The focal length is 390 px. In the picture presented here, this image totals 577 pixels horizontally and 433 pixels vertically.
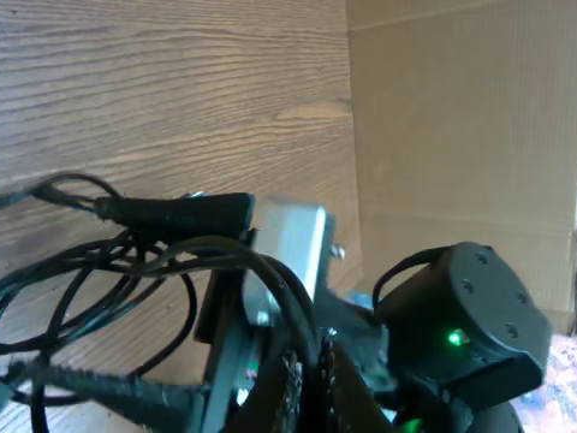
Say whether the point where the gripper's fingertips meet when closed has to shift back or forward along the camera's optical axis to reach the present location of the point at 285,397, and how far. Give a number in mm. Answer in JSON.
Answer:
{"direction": "back", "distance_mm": 31}

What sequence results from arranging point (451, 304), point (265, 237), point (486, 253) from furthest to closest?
point (486, 253) > point (451, 304) > point (265, 237)

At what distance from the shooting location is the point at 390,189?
83.2 centimetres

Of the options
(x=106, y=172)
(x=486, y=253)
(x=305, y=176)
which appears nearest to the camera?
(x=486, y=253)

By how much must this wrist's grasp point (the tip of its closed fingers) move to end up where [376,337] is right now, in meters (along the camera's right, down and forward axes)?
(0.030, 0.015, 0.062)

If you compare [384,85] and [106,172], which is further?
[384,85]

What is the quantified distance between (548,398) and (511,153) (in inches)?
21.94

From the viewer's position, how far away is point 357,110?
810 mm

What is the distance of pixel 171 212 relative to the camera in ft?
0.665

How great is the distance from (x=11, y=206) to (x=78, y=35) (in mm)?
168

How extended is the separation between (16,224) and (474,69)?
2.262 feet

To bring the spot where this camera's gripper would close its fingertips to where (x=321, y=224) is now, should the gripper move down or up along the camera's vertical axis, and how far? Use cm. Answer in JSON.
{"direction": "up", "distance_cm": 3.1}

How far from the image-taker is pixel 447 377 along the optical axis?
19.3 centimetres

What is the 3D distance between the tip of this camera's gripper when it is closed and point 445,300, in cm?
10.1

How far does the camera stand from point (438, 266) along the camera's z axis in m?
0.182

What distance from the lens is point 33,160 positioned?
0.360 meters

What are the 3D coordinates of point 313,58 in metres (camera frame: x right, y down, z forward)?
(0.044, -0.275, 0.677)

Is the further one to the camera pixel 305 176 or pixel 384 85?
pixel 384 85

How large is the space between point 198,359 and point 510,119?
0.636m

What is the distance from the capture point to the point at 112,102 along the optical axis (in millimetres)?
410

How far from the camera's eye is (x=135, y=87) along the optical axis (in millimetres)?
427

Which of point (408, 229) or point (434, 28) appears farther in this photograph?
point (408, 229)

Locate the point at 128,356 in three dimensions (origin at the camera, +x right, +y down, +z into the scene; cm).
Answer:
(-18.2, 16.0, 45.8)

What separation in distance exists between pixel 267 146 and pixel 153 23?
23.3cm

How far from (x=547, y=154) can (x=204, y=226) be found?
0.665 m

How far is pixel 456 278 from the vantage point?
0.173 metres

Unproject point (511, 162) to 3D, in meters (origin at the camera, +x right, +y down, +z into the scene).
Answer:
(0.405, -0.097, 0.678)
